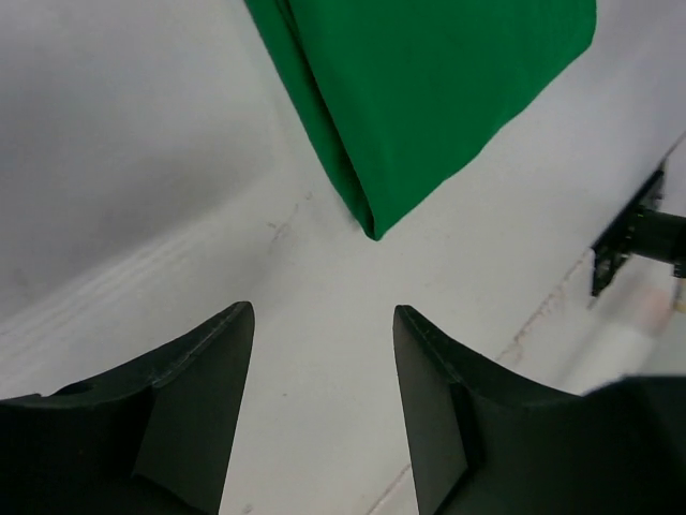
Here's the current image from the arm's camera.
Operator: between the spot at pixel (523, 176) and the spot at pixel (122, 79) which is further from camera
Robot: The spot at pixel (523, 176).
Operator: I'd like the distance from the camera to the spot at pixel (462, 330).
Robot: 36.9 cm.
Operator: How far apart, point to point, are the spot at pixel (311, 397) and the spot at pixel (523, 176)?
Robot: 24.8 cm.
